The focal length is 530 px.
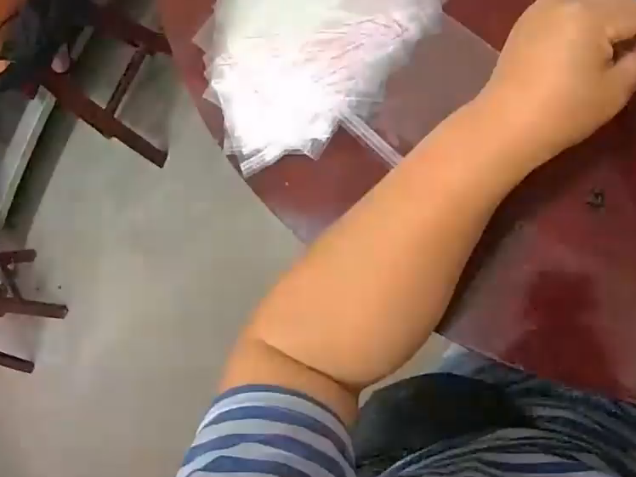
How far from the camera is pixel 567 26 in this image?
219 millimetres

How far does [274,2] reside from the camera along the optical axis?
416mm

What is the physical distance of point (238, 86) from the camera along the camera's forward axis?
16.38 inches

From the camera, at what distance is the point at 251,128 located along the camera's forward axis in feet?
1.34

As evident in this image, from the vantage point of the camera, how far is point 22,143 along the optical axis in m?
1.66

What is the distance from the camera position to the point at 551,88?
23.0 cm

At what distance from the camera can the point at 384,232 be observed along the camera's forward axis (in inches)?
11.25

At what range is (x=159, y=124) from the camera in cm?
155.7

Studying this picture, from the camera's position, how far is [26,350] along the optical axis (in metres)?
1.69
